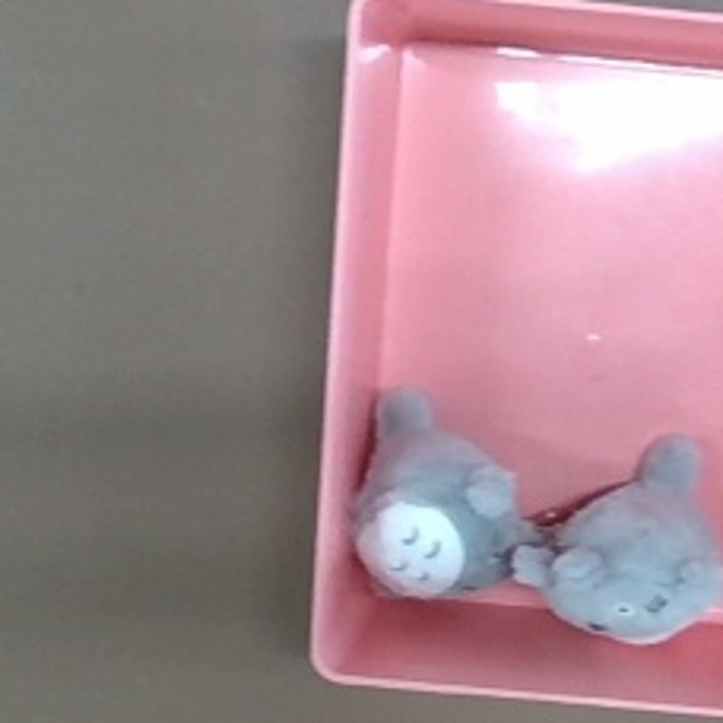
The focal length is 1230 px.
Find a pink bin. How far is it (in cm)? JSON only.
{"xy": [610, 210], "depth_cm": 64.0}
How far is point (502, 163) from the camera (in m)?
0.637
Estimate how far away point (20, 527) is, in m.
0.675
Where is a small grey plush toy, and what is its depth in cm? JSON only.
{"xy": [629, 569], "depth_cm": 59.3}
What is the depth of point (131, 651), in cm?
68.7
